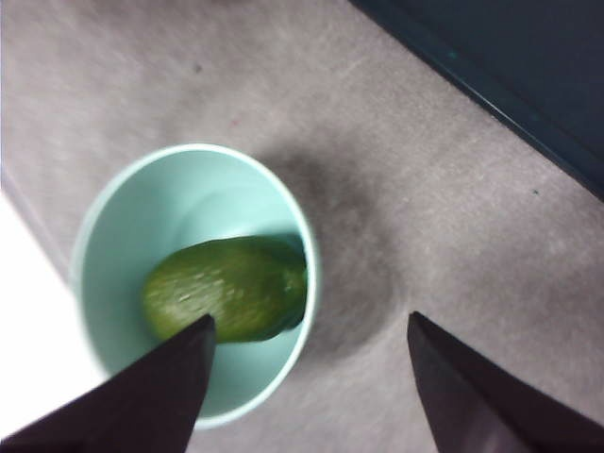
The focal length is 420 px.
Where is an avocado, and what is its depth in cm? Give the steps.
Position in the image: (227, 288)
Opposite edges: (221, 239), (227, 343)
Size in the image = sqrt((227 - 221)^2 + (343 - 239)^2) = 104 px
Actual size ≈ 4.7 cm
Distance = focal length * actual size / size in the image = 420 * 4.7 / 104 = 19.0 cm
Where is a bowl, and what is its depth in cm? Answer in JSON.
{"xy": [124, 209], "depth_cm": 20.4}
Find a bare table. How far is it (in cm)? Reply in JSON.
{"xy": [396, 170], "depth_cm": 21.4}
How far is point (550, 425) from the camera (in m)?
0.069
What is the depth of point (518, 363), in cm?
19.0
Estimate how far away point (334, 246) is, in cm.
22.1
